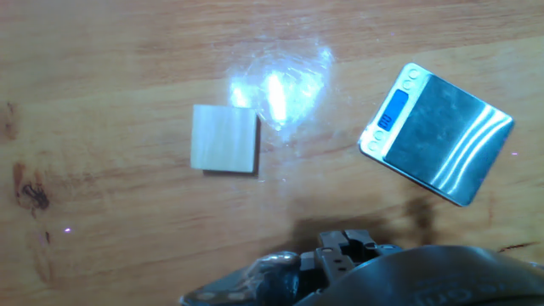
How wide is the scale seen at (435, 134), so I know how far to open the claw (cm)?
12.5 cm
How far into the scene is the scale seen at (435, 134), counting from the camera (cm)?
39.6 cm
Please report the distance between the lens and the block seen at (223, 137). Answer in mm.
361 mm
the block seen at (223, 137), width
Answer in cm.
6.0 cm
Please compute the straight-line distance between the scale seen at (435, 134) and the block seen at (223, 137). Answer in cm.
21.5 cm
